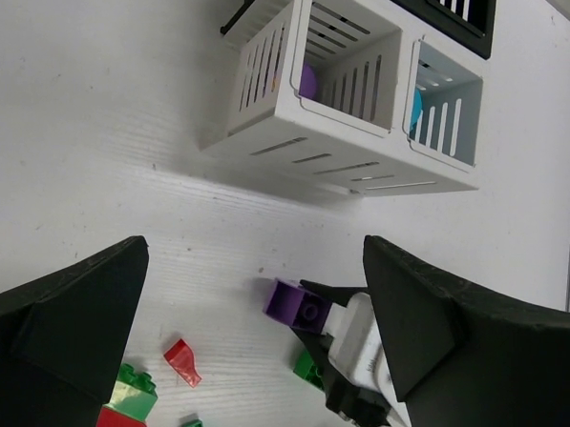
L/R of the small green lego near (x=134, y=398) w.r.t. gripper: Left.
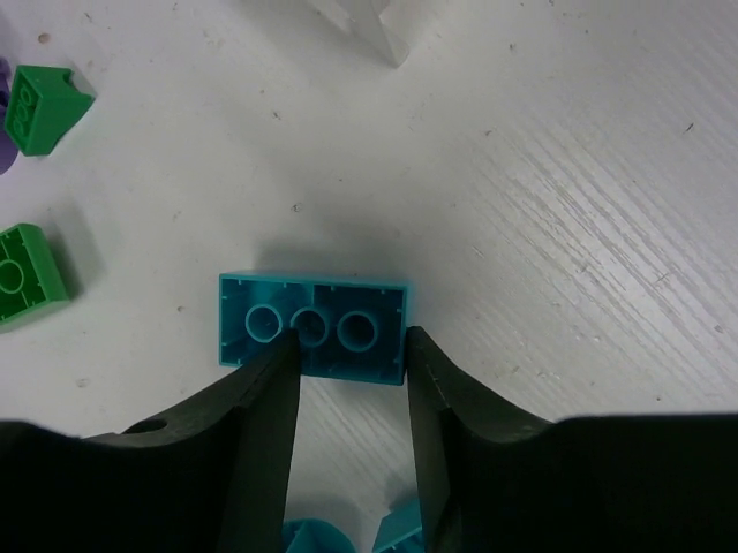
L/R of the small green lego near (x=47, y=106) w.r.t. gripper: Left.
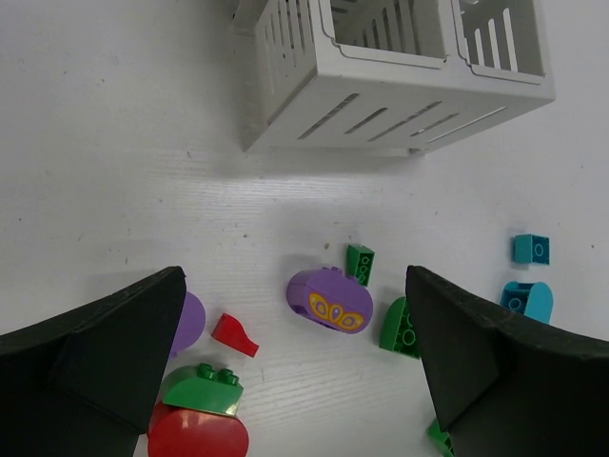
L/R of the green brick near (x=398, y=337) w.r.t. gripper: Right.
